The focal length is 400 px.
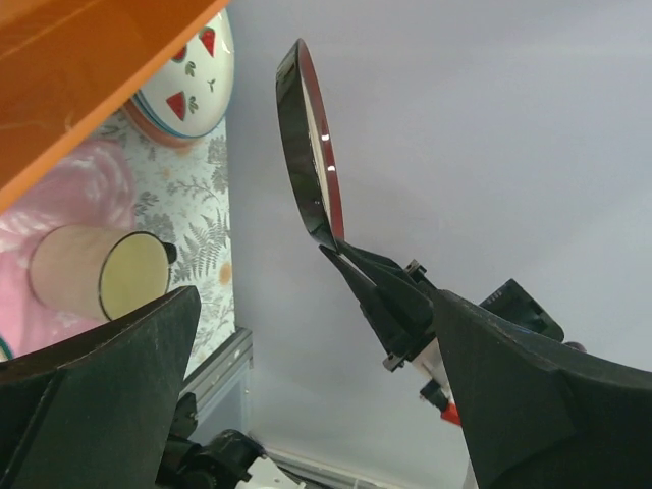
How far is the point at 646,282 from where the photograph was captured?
1.764 feet

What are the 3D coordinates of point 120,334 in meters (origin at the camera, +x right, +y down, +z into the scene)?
(-0.047, 0.021, 0.095)

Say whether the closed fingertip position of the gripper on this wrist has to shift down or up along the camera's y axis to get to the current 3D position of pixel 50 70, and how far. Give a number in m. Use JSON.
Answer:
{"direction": "up", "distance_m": 0.124}

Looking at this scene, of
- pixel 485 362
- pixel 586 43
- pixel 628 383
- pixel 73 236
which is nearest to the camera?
pixel 628 383

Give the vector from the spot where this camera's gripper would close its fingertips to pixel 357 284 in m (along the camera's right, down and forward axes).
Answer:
(0.037, 0.016, 0.221)

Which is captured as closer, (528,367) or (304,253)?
(528,367)

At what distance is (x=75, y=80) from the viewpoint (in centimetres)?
22.5

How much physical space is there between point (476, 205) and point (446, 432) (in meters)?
0.414

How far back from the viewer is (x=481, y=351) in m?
0.104

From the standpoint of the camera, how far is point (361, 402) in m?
0.751

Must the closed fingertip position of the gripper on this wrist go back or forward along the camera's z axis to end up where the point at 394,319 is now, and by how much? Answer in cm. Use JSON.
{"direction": "forward", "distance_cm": 19.6}

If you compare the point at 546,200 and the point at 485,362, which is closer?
the point at 485,362

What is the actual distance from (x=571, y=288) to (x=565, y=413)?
598 millimetres

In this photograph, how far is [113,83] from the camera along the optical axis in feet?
0.719

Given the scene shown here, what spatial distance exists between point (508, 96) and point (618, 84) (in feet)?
0.406

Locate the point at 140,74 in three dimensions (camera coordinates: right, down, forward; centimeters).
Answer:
(-10.2, -9.9, 22.6)

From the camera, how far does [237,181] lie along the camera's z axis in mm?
696

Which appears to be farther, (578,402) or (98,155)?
(98,155)

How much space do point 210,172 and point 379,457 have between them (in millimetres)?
619

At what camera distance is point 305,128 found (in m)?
0.308

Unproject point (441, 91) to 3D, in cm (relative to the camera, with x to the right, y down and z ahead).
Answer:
(17.3, -22.0, 55.7)

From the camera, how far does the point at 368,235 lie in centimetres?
65.0

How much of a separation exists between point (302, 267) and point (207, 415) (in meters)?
0.301

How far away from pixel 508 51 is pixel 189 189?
46.6cm

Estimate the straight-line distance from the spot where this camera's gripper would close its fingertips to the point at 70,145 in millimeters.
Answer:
142

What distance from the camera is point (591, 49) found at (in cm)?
48.9

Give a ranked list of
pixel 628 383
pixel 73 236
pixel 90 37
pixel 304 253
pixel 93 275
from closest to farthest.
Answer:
1. pixel 628 383
2. pixel 90 37
3. pixel 93 275
4. pixel 73 236
5. pixel 304 253
